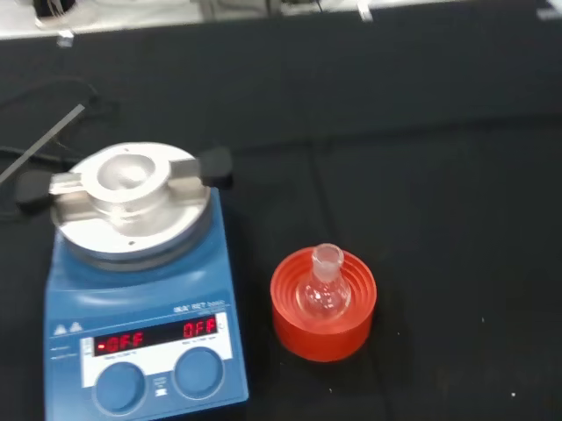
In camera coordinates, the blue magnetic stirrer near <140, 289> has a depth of 467 mm.
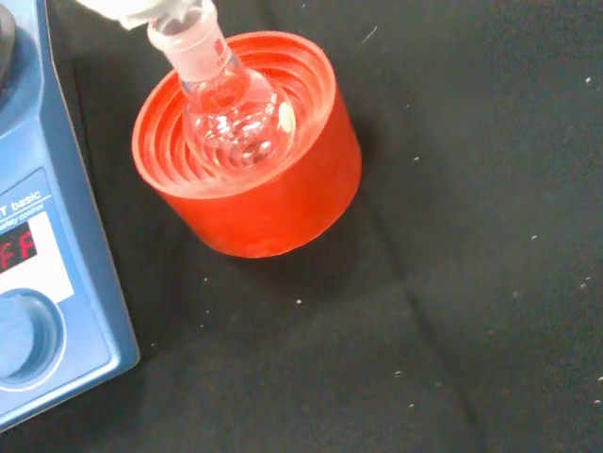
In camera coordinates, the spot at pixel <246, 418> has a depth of 227 mm.
